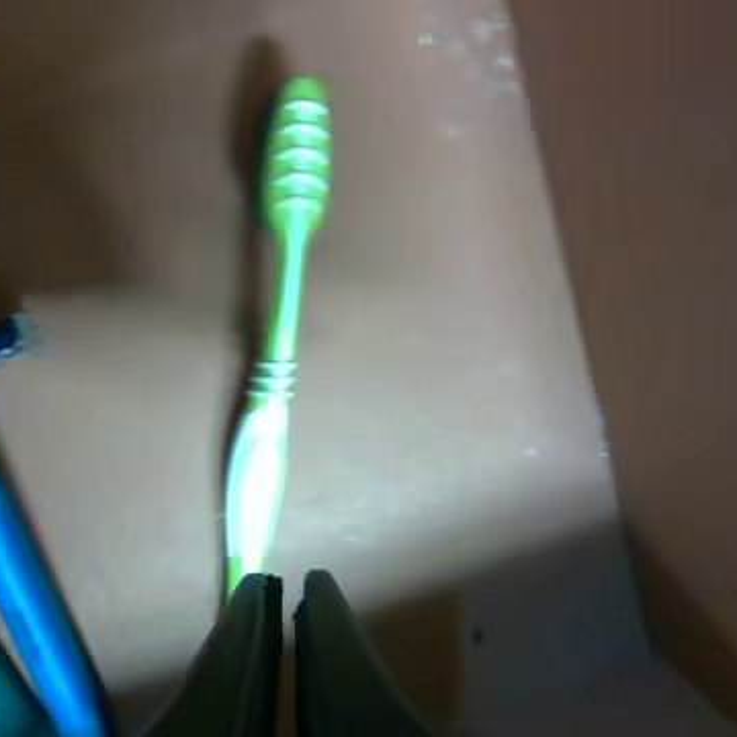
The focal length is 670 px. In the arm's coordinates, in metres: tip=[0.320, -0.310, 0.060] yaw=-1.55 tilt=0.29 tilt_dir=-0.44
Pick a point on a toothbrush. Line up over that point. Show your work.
Toothbrush: pixel (279, 351)
Where the gripper would land: (235, 469)
Offset right in the picture: about 0.010 m
Offset up in the picture: about 0.028 m
Picture right, in the arm's axes = (cos(yaw), sin(yaw)) = (cos(-1.55), sin(-1.55)) = (0.021, -1.000)
Picture up, in the arm's axes = (-sin(yaw), cos(yaw)) = (1.000, 0.021)
Move = offset right * picture right + offset up * picture up = 0.010 * (0.021, -1.000) + 0.028 * (1.000, 0.021) = (0.028, -0.009) m
Target = tip + move = (0.320, -0.310) + (0.028, -0.009) = (0.348, -0.319) m
Length of the move = sqrt(0.028^2 + (-0.009)^2) = 0.029 m
Lined up before moving (within 0.02 m)? 0.029 >= 0.02, so no
